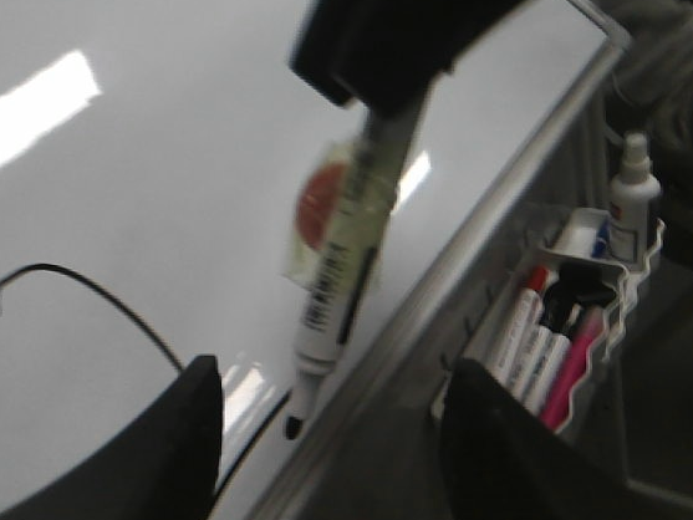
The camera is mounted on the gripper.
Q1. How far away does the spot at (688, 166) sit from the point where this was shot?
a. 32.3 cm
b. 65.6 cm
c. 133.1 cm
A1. b. 65.6 cm

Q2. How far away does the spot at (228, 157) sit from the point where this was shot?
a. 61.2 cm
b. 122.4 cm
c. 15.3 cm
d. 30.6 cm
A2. d. 30.6 cm

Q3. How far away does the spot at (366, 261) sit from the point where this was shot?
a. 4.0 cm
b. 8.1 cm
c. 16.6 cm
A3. c. 16.6 cm

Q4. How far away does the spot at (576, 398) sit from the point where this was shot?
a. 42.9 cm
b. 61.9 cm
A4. a. 42.9 cm

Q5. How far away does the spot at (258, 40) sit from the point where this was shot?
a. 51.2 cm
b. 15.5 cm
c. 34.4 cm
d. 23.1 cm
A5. c. 34.4 cm

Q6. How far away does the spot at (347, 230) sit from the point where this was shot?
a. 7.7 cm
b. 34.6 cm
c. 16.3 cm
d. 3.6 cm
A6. c. 16.3 cm

